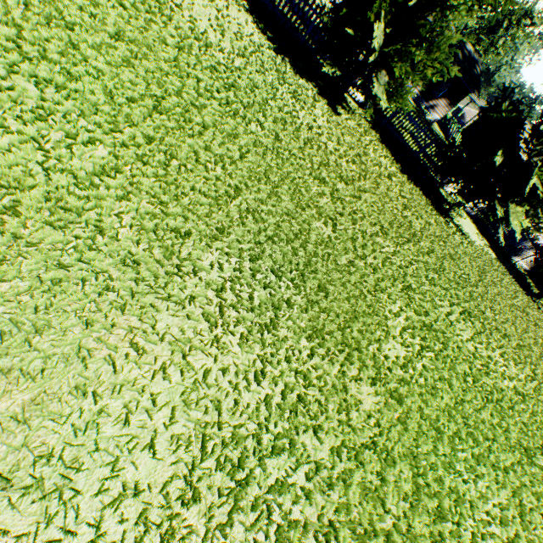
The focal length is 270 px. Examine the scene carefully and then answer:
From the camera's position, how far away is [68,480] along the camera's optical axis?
172 cm

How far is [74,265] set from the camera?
7.39 ft

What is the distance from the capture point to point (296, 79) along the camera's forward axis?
842cm

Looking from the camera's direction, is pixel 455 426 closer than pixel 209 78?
Yes

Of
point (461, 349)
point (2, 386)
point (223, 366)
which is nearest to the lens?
point (2, 386)

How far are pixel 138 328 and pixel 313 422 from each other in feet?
6.88

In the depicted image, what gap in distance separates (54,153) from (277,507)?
12.7ft

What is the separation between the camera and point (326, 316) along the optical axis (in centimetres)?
398

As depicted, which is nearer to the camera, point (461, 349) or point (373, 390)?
point (373, 390)

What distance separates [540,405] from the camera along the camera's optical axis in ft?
24.6

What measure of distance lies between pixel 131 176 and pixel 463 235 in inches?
558

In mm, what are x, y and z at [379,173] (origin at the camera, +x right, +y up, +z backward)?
(3567, 3232, -8953)

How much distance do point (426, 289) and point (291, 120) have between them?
5.27m

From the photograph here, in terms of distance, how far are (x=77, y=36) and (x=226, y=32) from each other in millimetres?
4657

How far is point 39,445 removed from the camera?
1.72 m

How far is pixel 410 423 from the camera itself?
3.85 meters

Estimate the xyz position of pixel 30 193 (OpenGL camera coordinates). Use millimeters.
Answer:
(-2052, 667, -2309)

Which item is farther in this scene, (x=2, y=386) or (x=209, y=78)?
(x=209, y=78)

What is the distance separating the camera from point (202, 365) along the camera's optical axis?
2.56 meters

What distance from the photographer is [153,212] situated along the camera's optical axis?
3000 millimetres

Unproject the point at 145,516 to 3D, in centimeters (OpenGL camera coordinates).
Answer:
(-83, -161, -179)

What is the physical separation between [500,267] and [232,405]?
54.2 ft

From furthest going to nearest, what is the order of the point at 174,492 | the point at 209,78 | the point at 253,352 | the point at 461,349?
the point at 461,349, the point at 209,78, the point at 253,352, the point at 174,492
